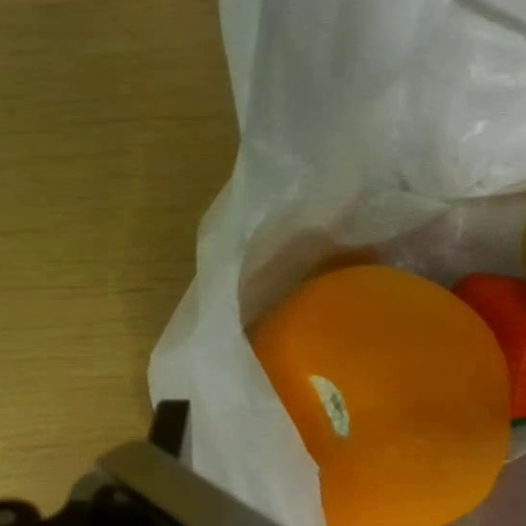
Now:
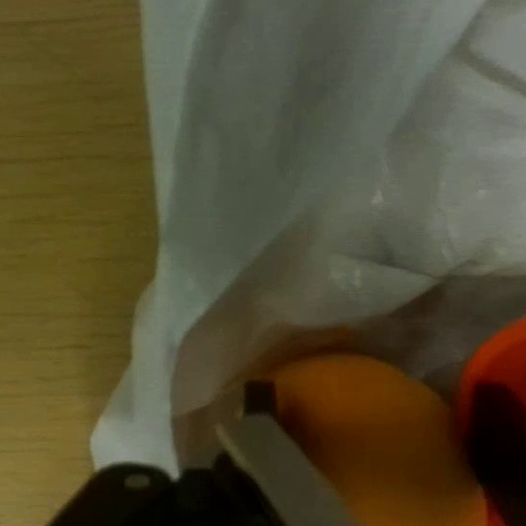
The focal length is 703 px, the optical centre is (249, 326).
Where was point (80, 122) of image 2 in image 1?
[147, 87]
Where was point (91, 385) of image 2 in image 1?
[153, 326]
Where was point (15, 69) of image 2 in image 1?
[90, 42]
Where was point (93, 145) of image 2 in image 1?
[158, 108]
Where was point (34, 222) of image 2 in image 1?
[104, 179]
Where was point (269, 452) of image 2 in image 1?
on the gripper
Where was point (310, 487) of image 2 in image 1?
on the gripper
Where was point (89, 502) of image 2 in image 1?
on the gripper
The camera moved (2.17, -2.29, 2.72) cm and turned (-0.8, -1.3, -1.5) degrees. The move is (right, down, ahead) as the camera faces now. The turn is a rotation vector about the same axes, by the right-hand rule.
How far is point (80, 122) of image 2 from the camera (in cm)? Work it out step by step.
Same point in image 1: (147, 87)
Lens distortion: small
With the camera's turn undone = (147, 87) rotated by (0.8, 1.3, 1.5) degrees = (169, 74)
Disparity in x = 169 - 80 = 89 px
Pixels from centre = 169 - 249 = -80 px
Depth = (focal length × move right - pixels from centre × move ahead) / disparity = (703 × 2.17 - (-80) × 2.72) / 89 = (1525.51 - (-217.6)) / 89 = 1743.11 / 89 = 19.6 cm
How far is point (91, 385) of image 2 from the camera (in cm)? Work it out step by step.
Same point in image 1: (153, 326)
Lens distortion: small
With the camera's turn undone = (153, 326) rotated by (0.8, 1.3, 1.5) degrees = (169, 314)
Disparity in x = 169 - 91 = 78 px
Pixels from centre = 169 - 249 = -80 px
Depth = (focal length × move right - pixels from centre × move ahead) / disparity = (703 × 2.17 - (-80) × 2.72) / 78 = (1525.51 - (-217.6)) / 78 = 1743.11 / 78 = 22.3 cm
